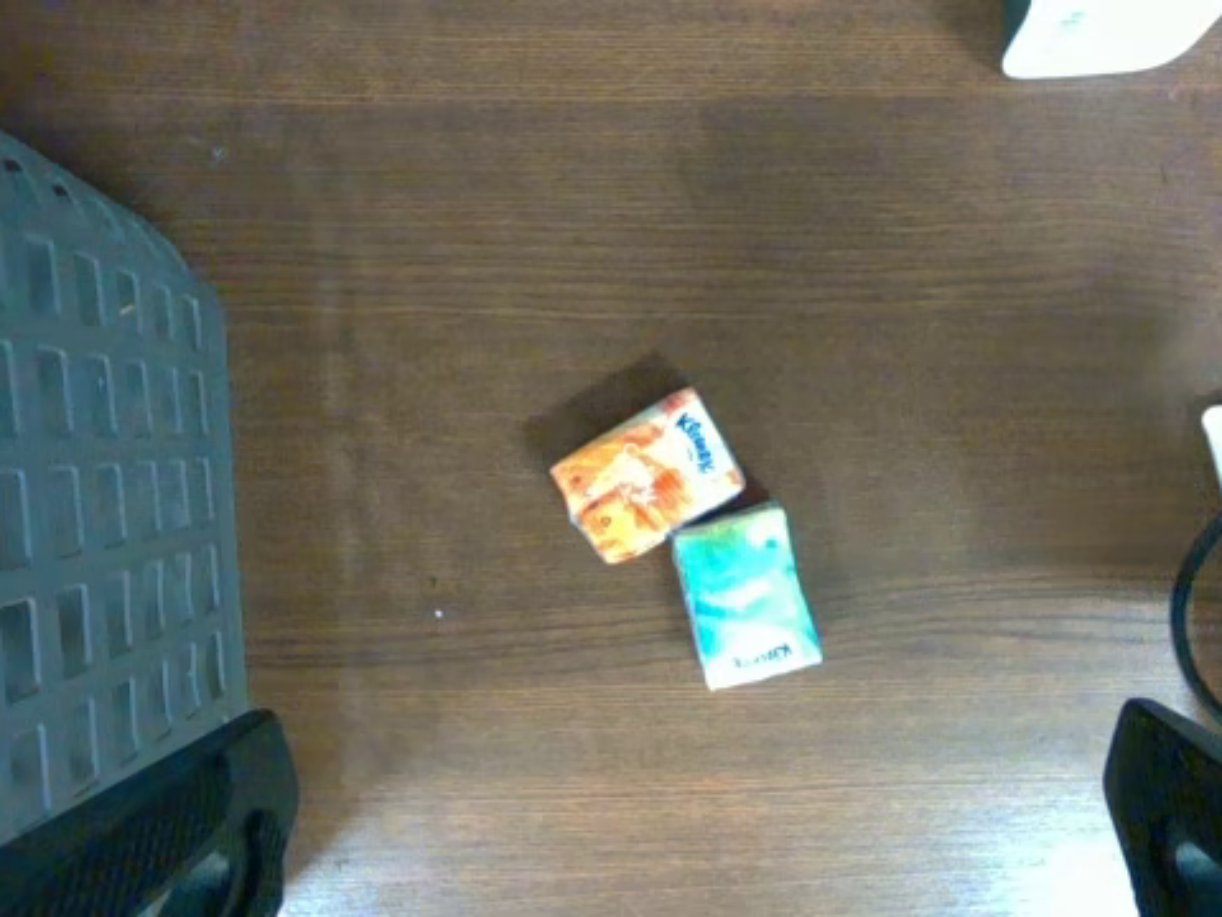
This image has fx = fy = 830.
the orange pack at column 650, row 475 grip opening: 5.2cm
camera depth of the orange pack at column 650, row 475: 37.4cm
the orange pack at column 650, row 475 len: 7.6cm
